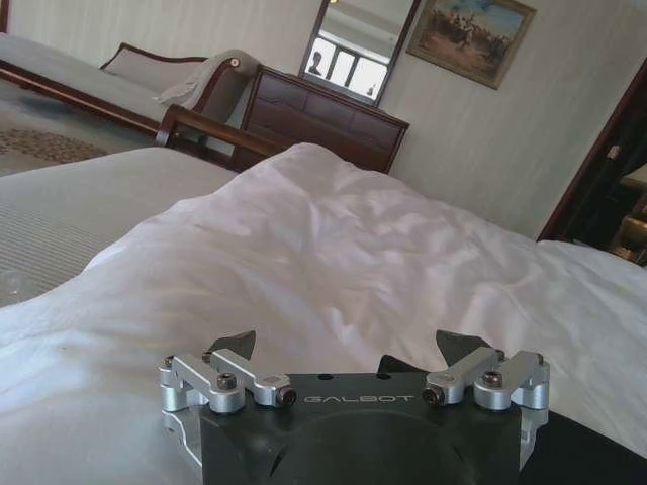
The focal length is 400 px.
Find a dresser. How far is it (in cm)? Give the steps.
Pixel: (290, 110)
Edges: (250, 96), (396, 151)
Span in the image = sqrt((396 - 250)^2 + (151 - 96)^2) = 156 px
True span: about 111.8 cm
Depth = focal length * true span / span in the image = 400 * 111.8 / 156 = 286.7 cm
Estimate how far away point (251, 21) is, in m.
3.095
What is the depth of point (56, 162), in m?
2.073
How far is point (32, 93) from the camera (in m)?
3.106
